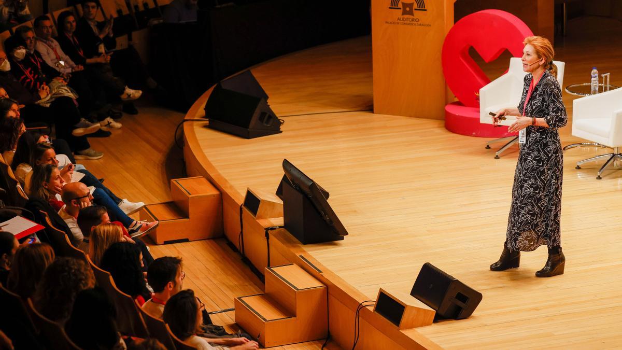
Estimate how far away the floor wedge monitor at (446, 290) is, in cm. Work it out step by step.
Edge pixels: (415, 280), (472, 313)
True size ≈ 30.2 cm
Apparent size = √((472 − 415)² + (313 − 280)²) = 66 px
Focal length ≈ 1680 px
Depth = focal length × true size ÷ apparent size = 1680 × 30.2 ÷ 66 = 768.7 cm
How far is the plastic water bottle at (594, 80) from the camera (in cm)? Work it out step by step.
Edge pixels: (594, 66), (594, 94)
True size ≈ 20.5 cm
Apparent size = 94 − 66 = 28 px
Depth = focal length × true size ÷ apparent size = 1680 × 20.5 ÷ 28 = 1230.0 cm
